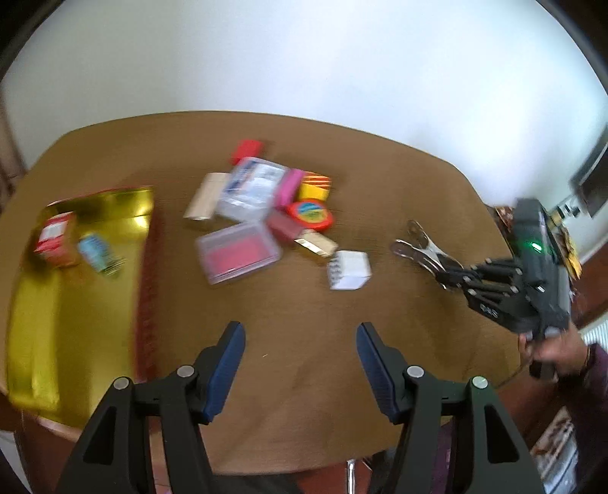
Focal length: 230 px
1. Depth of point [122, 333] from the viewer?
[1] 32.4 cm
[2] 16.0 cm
[2]
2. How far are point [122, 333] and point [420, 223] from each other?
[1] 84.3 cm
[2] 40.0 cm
[2]
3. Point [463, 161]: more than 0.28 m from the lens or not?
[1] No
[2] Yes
[2]
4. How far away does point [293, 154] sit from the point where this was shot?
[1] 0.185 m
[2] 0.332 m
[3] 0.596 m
[2]
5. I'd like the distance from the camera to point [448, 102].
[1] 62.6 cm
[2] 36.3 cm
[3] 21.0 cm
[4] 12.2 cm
[2]
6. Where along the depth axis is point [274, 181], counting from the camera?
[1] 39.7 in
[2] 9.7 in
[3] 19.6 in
[2]
